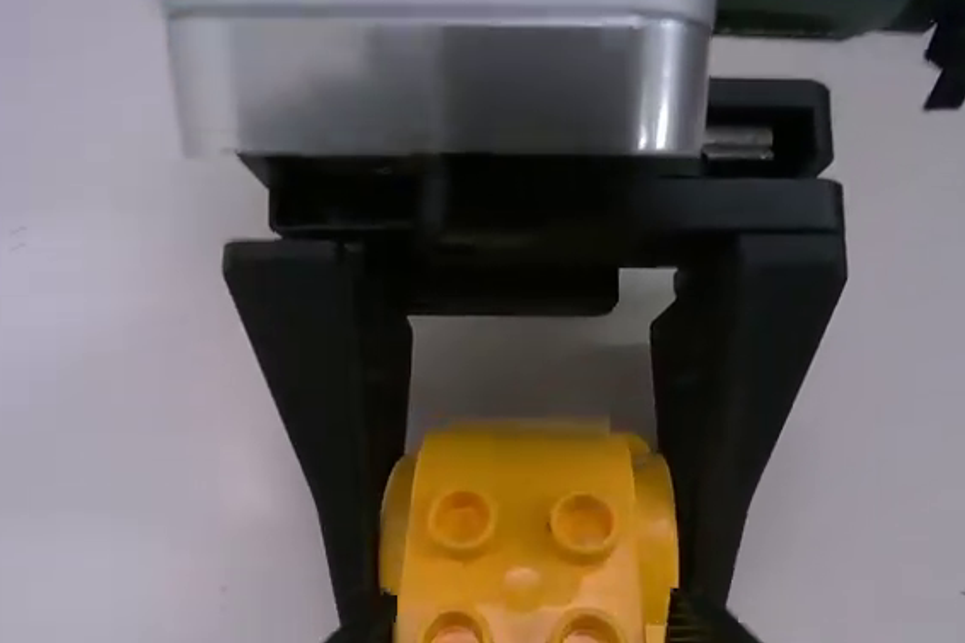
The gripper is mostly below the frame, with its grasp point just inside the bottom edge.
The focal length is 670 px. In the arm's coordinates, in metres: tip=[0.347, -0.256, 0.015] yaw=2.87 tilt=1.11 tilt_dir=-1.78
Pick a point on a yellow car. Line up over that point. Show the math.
Yellow car: pixel (520, 546)
Spot straight below the gripper: (538, 624)
Error right in the picture ~ -0.001 m
Error up in the picture ~ 0.007 m
Picture right, in the arm's axes = (cos(yaw), sin(yaw)) = (cos(2.87), sin(2.87)) = (-0.963, 0.268)
Picture up, in the arm's axes = (-sin(yaw), cos(yaw)) = (-0.268, -0.963)
Move = error right * picture right + error up * picture up = -0.001 * (-0.963, 0.268) + 0.007 * (-0.268, -0.963) = (-0.001, -0.007) m
Goal = tip + move = (0.347, -0.256) + (-0.001, -0.007) = (0.346, -0.263) m
Distance to move = sqrt((-0.001)**2 + (-0.007)**2) = 0.007 m
Lined up to begin with (within 0.02 m)? 0.007 < 0.02, so yes
